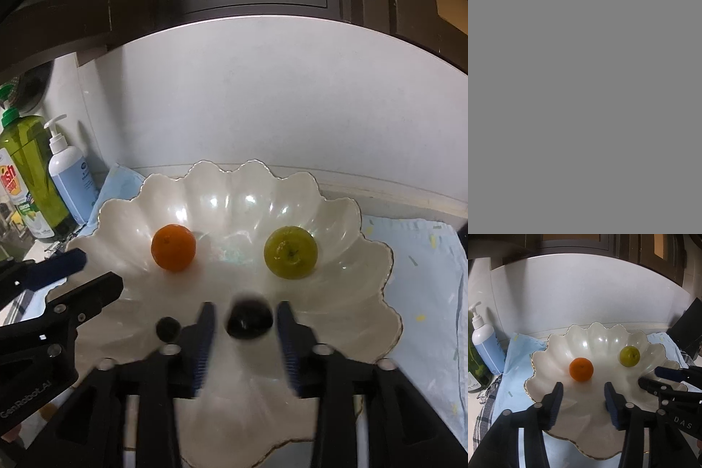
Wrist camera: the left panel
- Before I pick it up, is the blurred dark fruit at 250,321 wider than 6 centimeters?
= No.
- At what distance from the camera does the bowl at 369,252 appear? Give it in cm. Just the number.
= 15.8
- Which is closer to the camera if you compare the blurred dark fruit at 250,321 and the orange at 173,247?
= blurred dark fruit
